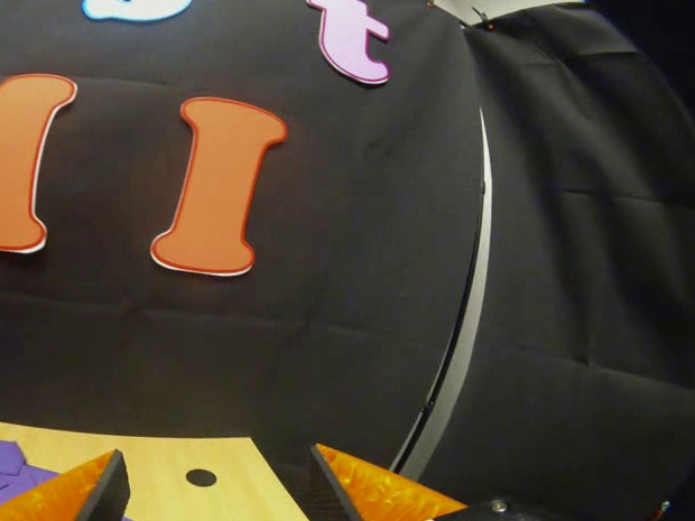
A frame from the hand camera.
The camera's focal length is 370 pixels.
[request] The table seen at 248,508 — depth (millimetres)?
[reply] The table seen at 248,508 is at a depth of 413 mm.
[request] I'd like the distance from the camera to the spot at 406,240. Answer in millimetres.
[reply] The distance from the camera to the spot at 406,240 is 700 mm.
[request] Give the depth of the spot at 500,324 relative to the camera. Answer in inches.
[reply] The distance between the lens and the spot at 500,324 is 28.1 in.
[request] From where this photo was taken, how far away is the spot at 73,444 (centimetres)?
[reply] Measured from the camera, the spot at 73,444 is 40.5 cm away.
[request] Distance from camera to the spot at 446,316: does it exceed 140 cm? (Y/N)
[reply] N
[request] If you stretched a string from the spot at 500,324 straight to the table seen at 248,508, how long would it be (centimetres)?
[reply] Going straight from the spot at 500,324 to the table seen at 248,508 covers 61.7 cm.
